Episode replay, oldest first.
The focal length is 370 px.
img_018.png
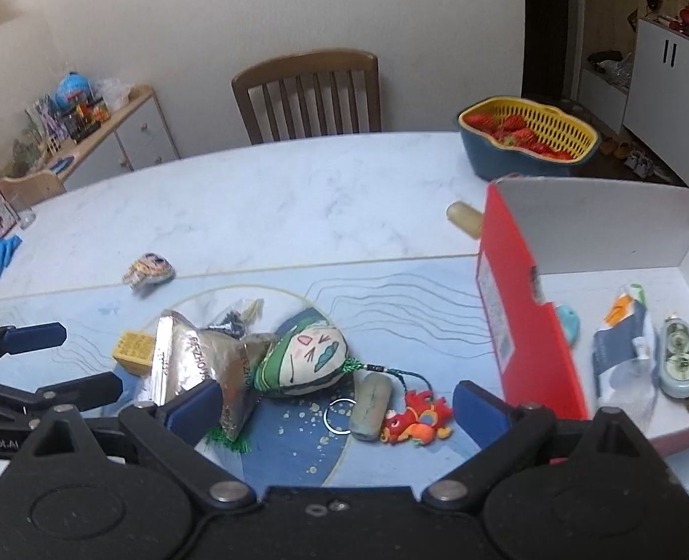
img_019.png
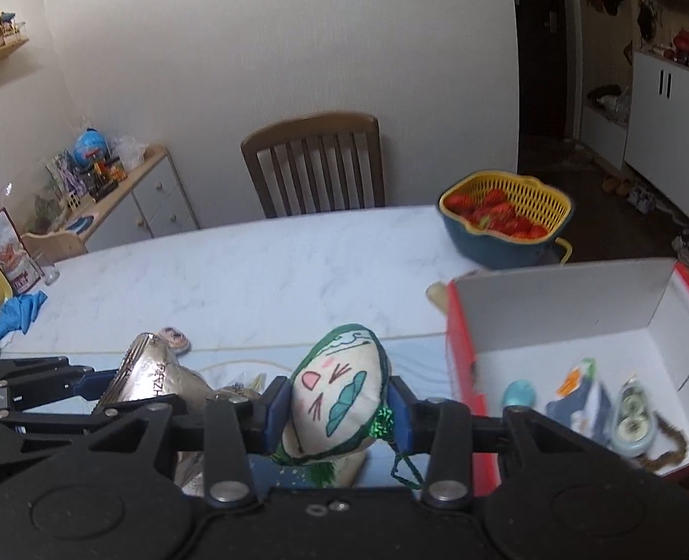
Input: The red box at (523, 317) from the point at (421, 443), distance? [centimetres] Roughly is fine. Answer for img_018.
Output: roughly 11cm
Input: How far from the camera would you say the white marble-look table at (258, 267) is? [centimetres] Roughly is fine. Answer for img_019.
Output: 57cm from the camera.
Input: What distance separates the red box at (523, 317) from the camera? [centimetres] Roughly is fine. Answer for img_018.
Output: 22cm.
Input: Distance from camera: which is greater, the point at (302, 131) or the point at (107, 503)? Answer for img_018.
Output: That's the point at (302, 131).
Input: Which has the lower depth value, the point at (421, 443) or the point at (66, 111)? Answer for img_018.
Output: The closer one is the point at (421, 443).
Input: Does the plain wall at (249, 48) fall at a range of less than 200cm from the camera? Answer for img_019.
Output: yes
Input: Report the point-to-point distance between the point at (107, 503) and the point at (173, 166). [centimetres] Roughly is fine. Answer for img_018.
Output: Roughly 66cm.
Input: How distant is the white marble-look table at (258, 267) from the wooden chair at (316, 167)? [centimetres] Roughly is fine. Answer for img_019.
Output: Roughly 77cm.
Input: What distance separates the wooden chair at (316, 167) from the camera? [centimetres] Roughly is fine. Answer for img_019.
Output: Roughly 124cm.
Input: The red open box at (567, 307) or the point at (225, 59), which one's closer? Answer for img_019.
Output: Closer: the red open box at (567, 307)
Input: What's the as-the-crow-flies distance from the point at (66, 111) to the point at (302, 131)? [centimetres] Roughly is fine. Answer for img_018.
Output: 82cm or so.
